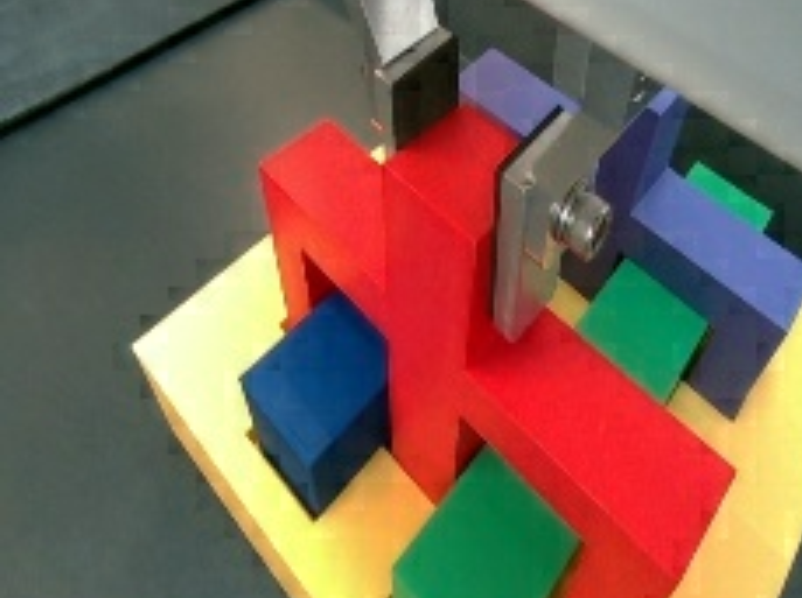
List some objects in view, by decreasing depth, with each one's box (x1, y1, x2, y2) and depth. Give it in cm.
1. green block: [686, 161, 774, 231]; 24.5 cm
2. purple block: [459, 49, 578, 140]; 24.0 cm
3. green block: [578, 259, 707, 402]; 20.2 cm
4. blue block: [242, 294, 389, 514]; 18.0 cm

